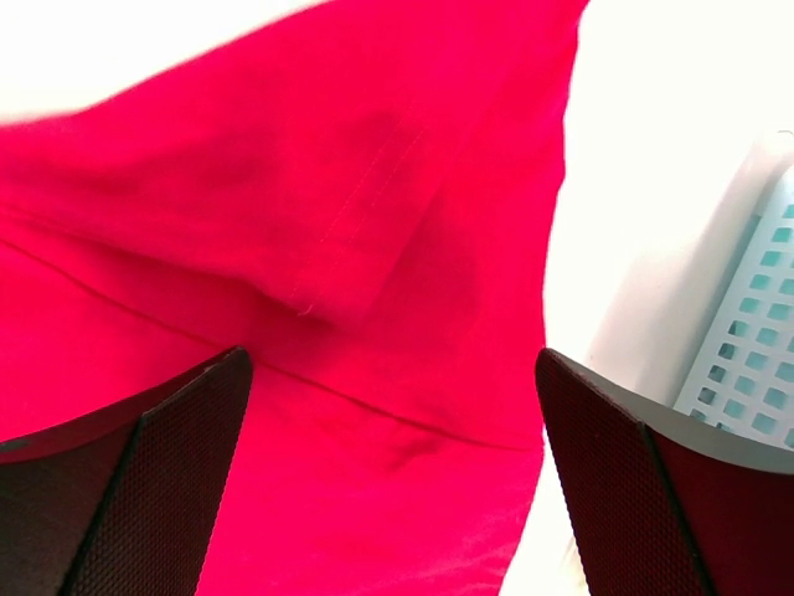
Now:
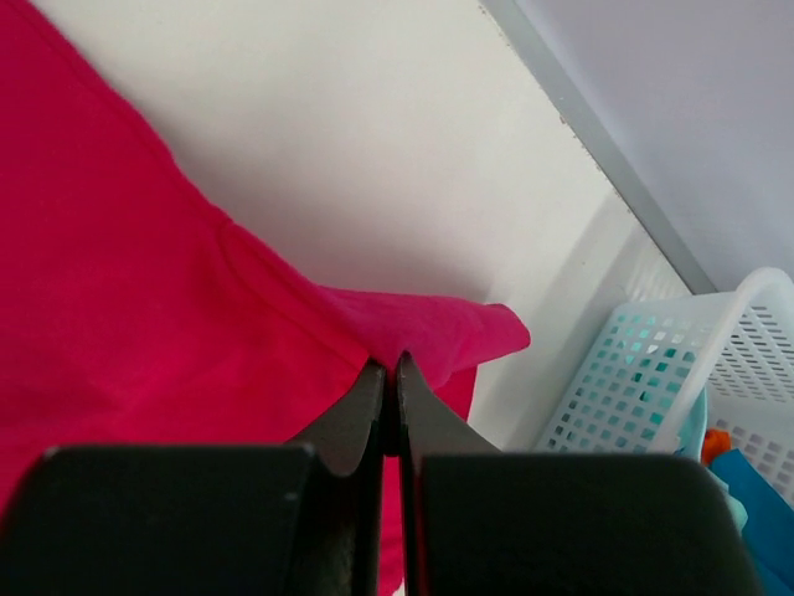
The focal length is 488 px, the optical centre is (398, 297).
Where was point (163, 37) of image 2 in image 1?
out of view
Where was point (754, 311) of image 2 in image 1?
out of view
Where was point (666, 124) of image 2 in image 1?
out of view
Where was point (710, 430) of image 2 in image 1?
out of view
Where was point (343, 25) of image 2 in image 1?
out of view
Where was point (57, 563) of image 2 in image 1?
on the gripper
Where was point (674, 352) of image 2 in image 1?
out of view
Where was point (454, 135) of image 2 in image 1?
out of view
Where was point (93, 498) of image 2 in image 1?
on the gripper
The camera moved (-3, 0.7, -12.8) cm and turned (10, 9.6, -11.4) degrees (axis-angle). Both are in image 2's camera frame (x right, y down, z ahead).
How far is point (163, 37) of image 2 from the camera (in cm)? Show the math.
In image 1: out of view, so can't triangulate
Estimated depth ≈ 21.2 cm
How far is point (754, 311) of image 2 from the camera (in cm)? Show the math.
In image 1: out of view, so can't triangulate
Estimated depth ≈ 31.5 cm
